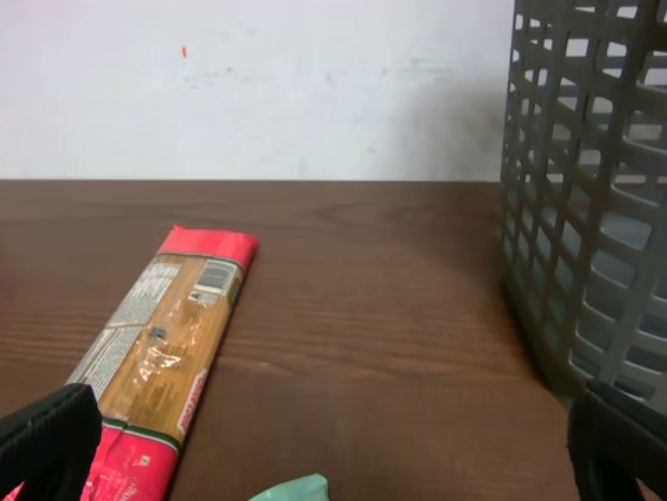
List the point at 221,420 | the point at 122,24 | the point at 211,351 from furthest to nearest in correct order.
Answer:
the point at 122,24 > the point at 211,351 > the point at 221,420

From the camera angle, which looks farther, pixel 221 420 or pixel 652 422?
pixel 221 420

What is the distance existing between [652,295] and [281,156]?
480 millimetres

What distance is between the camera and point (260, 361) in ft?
1.097

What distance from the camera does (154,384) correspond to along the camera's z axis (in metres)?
0.283

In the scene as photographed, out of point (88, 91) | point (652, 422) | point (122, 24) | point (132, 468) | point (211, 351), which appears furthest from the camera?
point (88, 91)

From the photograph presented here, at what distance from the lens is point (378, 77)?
21.95 inches

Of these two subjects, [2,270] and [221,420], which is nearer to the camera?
[221,420]

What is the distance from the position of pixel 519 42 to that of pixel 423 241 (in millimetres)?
215

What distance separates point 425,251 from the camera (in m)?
0.469

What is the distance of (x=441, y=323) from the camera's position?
1.223 feet

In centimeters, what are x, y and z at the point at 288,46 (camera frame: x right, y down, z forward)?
(-5.5, -24.6, 54.2)

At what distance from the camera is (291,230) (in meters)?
0.506

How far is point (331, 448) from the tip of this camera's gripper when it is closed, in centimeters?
19.8

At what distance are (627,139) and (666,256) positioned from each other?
5.3cm

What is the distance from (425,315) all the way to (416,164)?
290 mm

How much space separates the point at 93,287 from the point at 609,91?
1.367 ft

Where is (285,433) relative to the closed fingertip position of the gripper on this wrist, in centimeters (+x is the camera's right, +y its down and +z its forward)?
(-2.5, 8.1, 18.7)

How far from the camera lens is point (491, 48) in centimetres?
53.6

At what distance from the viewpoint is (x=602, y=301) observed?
24.2 centimetres

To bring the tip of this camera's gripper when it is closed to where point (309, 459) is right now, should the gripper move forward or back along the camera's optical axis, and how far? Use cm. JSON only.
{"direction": "forward", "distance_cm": 17.1}

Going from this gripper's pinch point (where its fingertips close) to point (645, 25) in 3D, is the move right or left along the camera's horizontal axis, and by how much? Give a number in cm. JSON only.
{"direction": "right", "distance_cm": 12.3}

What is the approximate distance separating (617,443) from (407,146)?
56.1 centimetres

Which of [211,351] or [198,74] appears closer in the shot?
[211,351]

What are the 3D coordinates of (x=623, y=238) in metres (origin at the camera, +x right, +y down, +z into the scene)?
(0.142, -0.006, 0.227)

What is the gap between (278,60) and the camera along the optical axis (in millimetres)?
550

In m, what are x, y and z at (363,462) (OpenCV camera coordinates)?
(0.017, 0.125, 0.265)
